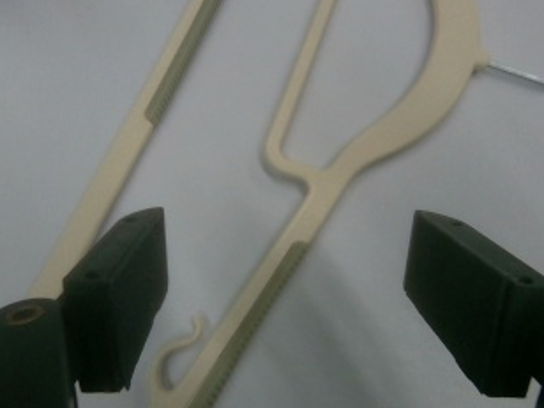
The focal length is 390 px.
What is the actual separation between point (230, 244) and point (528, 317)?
9.3 cm

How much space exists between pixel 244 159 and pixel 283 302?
0.185ft

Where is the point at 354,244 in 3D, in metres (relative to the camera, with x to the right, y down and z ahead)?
(0.030, 0.015, 0.142)

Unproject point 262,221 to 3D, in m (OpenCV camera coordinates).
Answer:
(-0.004, 0.007, 0.143)

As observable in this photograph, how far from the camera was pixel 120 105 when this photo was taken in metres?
0.16

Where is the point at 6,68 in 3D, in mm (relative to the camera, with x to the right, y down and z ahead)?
(-115, -59, 160)

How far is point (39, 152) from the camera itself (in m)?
0.15

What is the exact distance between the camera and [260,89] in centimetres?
16.1

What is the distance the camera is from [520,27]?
0.580 feet

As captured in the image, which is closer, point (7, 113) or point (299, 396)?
point (299, 396)

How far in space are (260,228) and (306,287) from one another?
0.088 feet

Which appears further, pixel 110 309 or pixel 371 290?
pixel 371 290

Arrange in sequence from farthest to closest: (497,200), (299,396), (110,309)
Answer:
1. (497,200)
2. (299,396)
3. (110,309)

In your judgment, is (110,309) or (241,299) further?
(241,299)

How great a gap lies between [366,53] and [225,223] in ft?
0.32

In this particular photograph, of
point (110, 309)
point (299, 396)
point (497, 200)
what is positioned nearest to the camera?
point (110, 309)

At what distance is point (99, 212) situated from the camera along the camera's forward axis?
0.14 m

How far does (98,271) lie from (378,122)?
0.12m

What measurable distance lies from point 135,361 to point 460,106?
15.4 centimetres

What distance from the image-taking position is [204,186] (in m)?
0.15

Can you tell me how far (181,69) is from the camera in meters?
0.16

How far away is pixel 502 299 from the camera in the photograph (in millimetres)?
70

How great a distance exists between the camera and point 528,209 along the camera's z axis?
15.0 centimetres
